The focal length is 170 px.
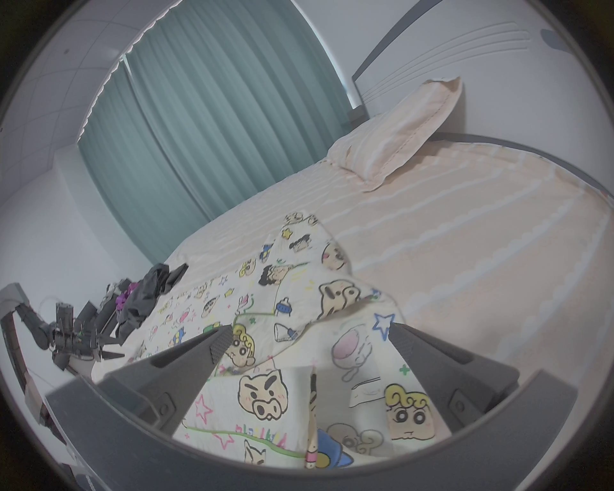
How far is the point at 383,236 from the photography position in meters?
0.226

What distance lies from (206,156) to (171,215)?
87.8cm

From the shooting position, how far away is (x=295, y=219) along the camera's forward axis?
36.0cm

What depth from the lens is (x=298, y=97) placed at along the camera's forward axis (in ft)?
3.624

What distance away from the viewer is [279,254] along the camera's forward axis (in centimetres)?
30.7

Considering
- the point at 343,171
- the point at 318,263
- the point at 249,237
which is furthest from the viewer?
the point at 343,171

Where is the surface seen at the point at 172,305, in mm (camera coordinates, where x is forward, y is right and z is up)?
(387, -398, -176)

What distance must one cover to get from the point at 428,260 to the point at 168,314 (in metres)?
0.582

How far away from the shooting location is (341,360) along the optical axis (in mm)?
123

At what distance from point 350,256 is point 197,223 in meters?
2.003

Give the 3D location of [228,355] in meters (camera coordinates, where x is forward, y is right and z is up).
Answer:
(0.159, -0.092, -0.129)

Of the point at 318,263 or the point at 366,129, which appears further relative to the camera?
the point at 366,129

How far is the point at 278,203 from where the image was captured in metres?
0.641

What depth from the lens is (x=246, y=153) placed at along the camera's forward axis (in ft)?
4.391

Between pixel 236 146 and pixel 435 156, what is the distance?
4.984 feet

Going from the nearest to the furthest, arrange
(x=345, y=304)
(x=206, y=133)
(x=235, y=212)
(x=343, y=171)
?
(x=345, y=304) < (x=343, y=171) < (x=235, y=212) < (x=206, y=133)

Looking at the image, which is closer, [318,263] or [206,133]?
[318,263]

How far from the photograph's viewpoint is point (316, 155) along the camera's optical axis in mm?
1407

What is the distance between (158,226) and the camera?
5.574ft

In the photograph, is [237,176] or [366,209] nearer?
[366,209]

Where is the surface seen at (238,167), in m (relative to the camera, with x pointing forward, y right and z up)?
(1.405, -0.652, 0.728)

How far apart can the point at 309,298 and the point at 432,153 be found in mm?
502

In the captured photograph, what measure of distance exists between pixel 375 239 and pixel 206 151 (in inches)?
68.61
